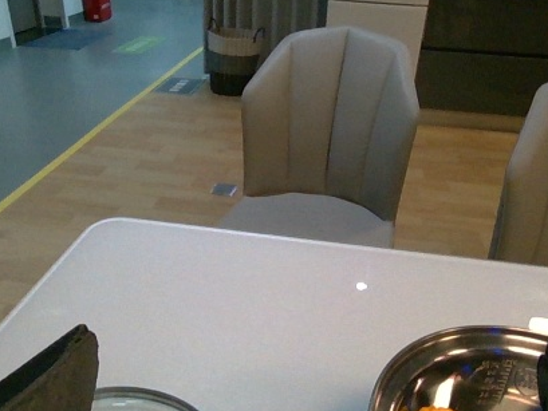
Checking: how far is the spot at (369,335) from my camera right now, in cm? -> About 64.1 cm.
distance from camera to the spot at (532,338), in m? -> Around 0.431 m.
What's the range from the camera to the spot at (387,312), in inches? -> The depth is 26.7 in.
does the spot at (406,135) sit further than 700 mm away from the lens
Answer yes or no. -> Yes.
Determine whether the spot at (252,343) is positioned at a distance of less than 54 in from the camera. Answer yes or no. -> Yes.
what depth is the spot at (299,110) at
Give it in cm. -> Approximately 152.6 cm.
